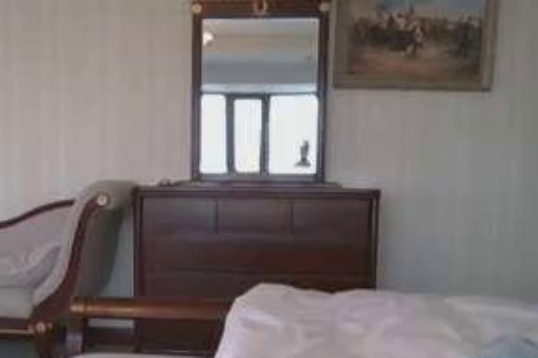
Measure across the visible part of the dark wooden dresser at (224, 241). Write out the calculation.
Physical size ≈ 113.9 cm
Edge pixels: (136, 241), (377, 241)
Size in the image = 377 - 136 = 241 px
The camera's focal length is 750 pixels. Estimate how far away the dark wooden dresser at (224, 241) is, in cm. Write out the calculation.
Depth = focal length × physical size / size in the image = 750 × 113.9 / 241 = 354.5 cm
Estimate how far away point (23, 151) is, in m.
4.001
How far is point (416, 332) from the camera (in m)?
1.524
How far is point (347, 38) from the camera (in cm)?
381.8
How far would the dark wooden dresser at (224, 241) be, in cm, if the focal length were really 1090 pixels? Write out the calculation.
Depth = focal length × physical size / size in the image = 1090 × 113.9 / 241 = 515.1 cm
